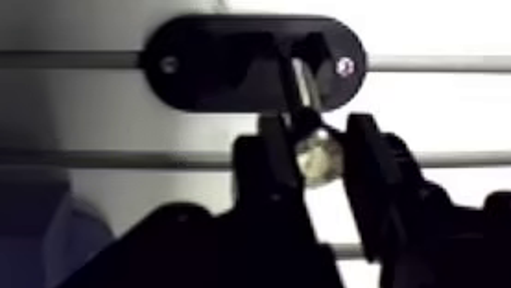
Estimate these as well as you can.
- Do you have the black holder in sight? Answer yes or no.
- Yes.
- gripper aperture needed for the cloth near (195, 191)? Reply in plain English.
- I can't see the cloth here.
